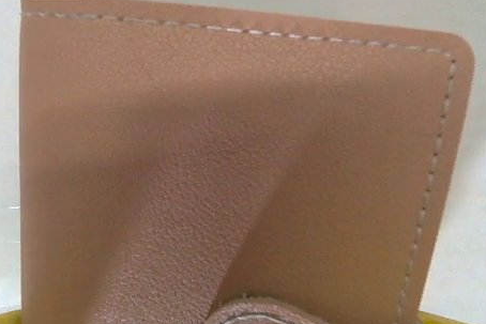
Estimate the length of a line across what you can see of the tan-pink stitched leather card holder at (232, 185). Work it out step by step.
True size ≈ 6.9 cm
Edge pixels: (21, 213), (442, 213)
Apparent size = 442 - 21 = 421 px
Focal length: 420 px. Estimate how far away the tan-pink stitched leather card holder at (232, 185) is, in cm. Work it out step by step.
Depth = focal length × true size / apparent size = 420 × 6.9 / 421 = 6.9 cm
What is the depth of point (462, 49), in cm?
6.2
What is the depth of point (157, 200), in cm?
6.8
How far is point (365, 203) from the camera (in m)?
0.065
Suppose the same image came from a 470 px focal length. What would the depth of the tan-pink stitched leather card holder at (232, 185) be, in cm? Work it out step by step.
Depth = focal length × true size / apparent size = 470 × 6.9 / 421 = 7.7 cm
